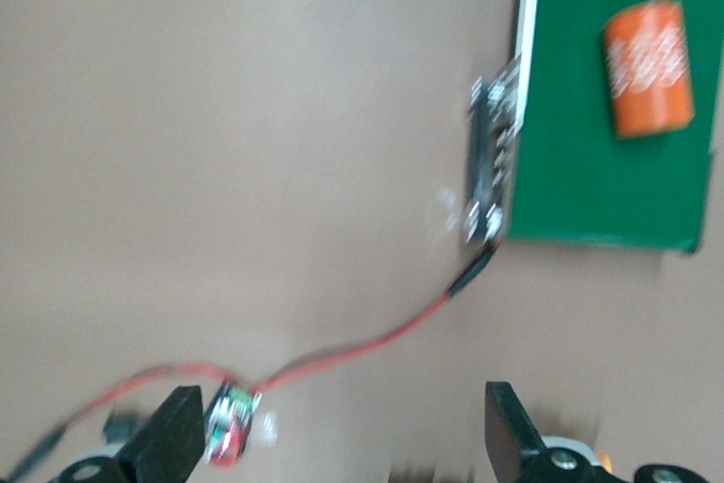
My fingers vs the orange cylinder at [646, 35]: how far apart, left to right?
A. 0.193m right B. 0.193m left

A

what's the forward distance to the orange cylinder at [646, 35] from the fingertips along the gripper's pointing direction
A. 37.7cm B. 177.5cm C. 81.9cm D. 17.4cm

D

